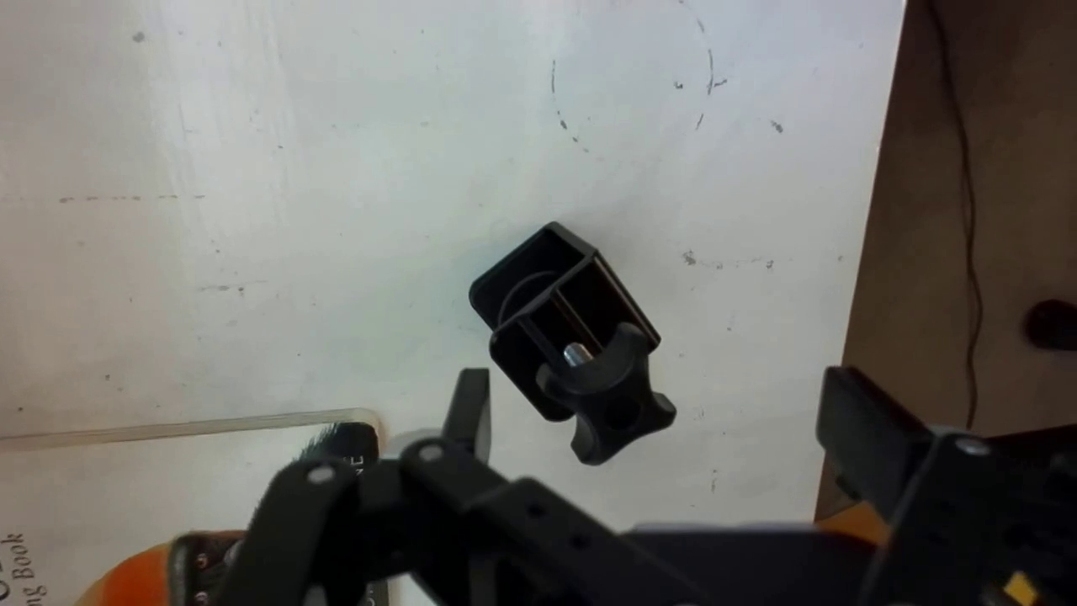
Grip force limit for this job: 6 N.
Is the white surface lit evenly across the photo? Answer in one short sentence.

No, there is a bright glare on the upper left part of the surface.

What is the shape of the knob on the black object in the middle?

Star-like with rounded lobes

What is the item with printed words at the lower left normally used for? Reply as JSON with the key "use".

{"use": "reading or looking at pages"}

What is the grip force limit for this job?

6 N

Hey, how wide's the clamp at (571, 325) (millimetres)?

54 millimeters

